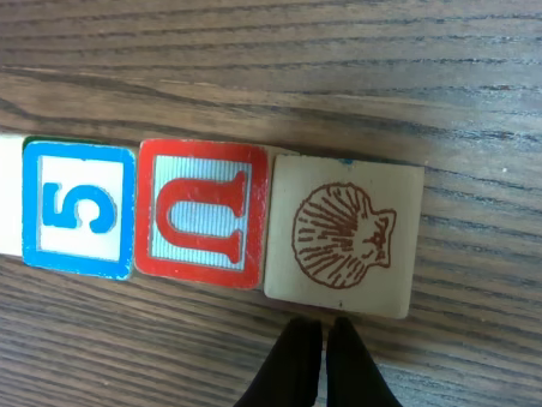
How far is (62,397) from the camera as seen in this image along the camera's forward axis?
0.137 meters

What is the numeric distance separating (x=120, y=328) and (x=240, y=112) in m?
0.078

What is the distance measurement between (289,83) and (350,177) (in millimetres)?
44

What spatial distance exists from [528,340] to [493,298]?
1.4cm

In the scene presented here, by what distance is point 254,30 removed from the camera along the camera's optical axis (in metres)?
0.109

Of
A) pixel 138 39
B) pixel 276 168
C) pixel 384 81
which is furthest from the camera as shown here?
pixel 138 39

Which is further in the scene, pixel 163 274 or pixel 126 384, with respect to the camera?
pixel 126 384

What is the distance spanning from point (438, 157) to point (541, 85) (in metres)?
0.030

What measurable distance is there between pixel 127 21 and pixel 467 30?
3.78 inches

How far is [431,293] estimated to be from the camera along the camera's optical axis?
0.326ft

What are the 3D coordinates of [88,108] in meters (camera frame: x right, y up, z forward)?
(-0.056, 0.029, 0.126)

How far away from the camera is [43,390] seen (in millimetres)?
140

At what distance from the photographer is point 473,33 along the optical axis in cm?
9.2

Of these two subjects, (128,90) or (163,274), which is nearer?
(163,274)

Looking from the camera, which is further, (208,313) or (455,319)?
(208,313)

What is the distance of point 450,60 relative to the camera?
94 millimetres

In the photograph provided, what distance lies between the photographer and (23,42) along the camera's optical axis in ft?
0.432

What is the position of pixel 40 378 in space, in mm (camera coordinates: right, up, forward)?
(-78, -59, 139)

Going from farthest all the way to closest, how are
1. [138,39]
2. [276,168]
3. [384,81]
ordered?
[138,39] → [384,81] → [276,168]

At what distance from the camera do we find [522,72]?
89mm

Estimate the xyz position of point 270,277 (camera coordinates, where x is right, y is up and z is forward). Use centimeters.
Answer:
(0.0, -1.5, 8.0)

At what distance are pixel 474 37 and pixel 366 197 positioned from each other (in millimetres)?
55

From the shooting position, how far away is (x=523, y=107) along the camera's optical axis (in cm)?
8.9
